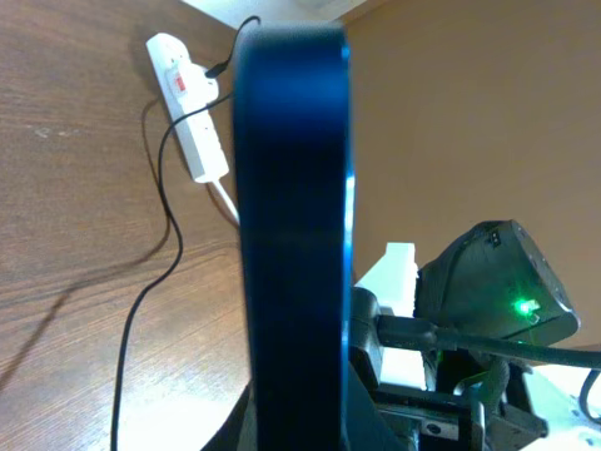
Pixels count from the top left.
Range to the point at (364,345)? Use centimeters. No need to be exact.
Roughly 14 cm.
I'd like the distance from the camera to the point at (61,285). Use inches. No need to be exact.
Roughly 14 in.
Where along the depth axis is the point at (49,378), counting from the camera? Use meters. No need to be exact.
Roughly 0.32 m.
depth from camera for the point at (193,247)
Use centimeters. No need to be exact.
Roughly 51 cm.
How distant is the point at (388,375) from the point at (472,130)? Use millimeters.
Roughly 744 mm.
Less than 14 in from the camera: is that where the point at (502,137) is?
No.
